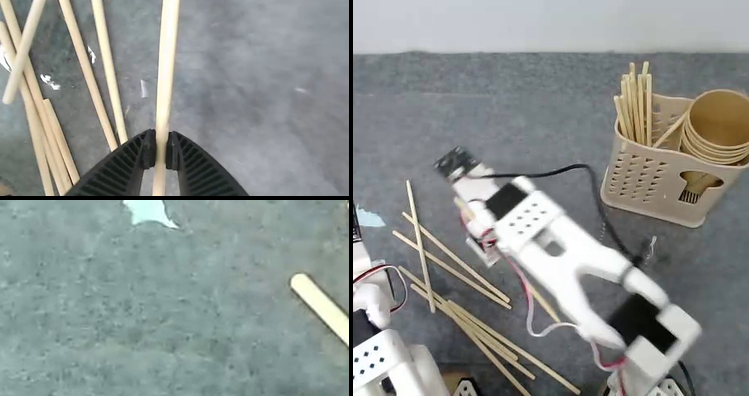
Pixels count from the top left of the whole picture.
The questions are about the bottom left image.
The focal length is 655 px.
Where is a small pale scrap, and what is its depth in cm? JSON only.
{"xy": [145, 202], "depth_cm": 19.5}
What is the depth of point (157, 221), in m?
0.193
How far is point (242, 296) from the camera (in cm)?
18.3
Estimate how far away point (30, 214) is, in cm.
20.0
